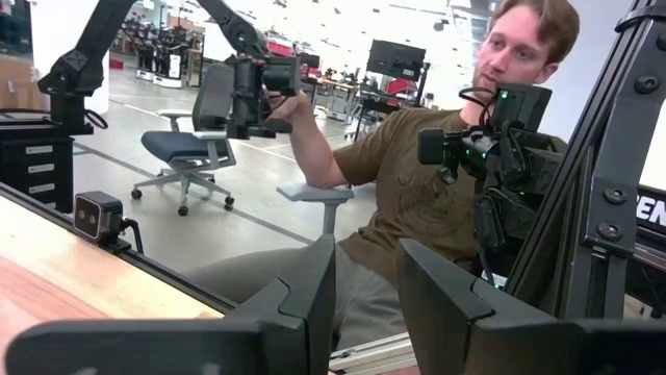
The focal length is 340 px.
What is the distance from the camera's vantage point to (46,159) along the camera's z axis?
27.54 inches

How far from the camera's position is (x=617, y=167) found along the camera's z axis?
0.523 feet

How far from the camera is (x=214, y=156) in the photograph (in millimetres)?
2328

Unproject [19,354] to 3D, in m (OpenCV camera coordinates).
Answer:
(-0.034, 0.018, 0.036)

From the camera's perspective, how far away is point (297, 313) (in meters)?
0.060

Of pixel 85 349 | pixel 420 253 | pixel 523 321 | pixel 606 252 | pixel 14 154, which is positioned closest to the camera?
pixel 85 349

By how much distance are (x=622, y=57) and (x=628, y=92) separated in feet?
0.073

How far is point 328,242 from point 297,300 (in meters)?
0.036

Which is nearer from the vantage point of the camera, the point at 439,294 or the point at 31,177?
the point at 439,294

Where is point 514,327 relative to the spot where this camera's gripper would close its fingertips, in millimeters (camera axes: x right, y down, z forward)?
(15, 0, -62)

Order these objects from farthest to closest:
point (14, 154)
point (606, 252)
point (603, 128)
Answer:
point (14, 154) → point (603, 128) → point (606, 252)

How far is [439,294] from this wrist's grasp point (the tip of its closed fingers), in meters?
0.040

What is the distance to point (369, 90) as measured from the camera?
10.885 feet

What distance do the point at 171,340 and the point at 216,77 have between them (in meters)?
2.595

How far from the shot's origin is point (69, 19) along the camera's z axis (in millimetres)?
3173

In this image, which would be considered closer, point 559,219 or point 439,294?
point 439,294

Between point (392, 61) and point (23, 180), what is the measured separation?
3.036 m

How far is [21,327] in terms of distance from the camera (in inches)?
10.78

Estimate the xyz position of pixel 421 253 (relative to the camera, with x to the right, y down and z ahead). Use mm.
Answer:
(23, 17, 90)

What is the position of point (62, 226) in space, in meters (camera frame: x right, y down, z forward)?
(-0.347, 0.045, 0.423)

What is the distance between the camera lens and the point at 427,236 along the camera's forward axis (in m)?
0.577

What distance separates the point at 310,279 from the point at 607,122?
0.179m

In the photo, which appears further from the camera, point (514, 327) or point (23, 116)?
point (23, 116)

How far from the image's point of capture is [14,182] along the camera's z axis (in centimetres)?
66.0

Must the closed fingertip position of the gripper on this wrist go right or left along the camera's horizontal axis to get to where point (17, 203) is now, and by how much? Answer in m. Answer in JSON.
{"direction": "left", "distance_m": 0.443}

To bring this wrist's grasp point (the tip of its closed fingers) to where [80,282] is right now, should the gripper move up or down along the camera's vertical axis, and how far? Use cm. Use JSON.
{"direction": "down", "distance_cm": 7.4}

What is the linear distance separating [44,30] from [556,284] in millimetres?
4539
